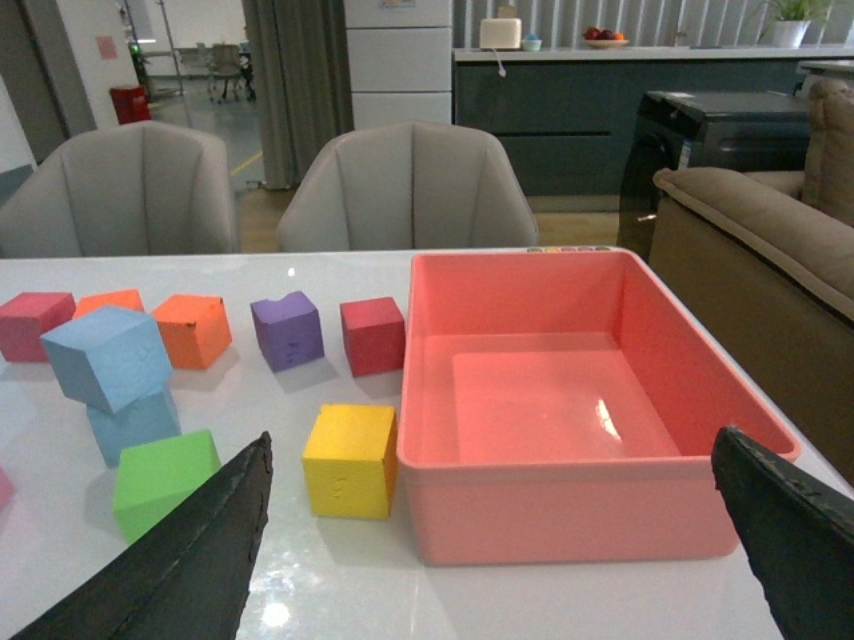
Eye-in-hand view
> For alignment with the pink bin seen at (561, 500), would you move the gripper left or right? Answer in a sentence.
From the hand's current position, the pink bin seen at (561, 500) is to the right.
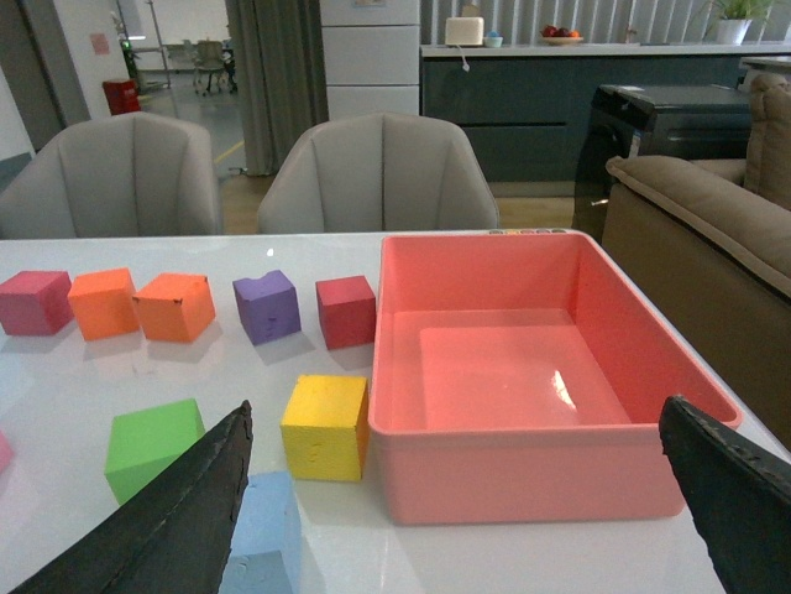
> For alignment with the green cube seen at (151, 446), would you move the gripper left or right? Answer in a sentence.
From the hand's current position, the green cube seen at (151, 446) is to the left.
